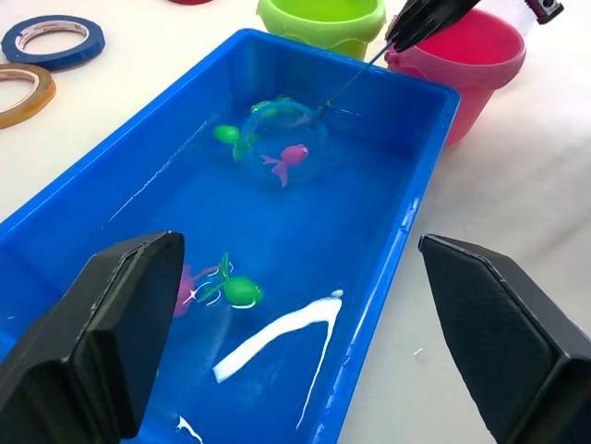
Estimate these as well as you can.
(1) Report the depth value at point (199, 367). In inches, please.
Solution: Around 7.7 in.
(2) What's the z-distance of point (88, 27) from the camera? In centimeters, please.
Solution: Approximately 43.9 cm.
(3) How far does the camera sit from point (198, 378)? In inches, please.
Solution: It's roughly 7.6 in from the lens.
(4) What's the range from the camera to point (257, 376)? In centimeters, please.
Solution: Close to 19.4 cm.
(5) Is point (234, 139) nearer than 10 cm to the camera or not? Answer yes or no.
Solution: no
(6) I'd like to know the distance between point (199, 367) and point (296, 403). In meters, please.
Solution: 0.056 m or so.
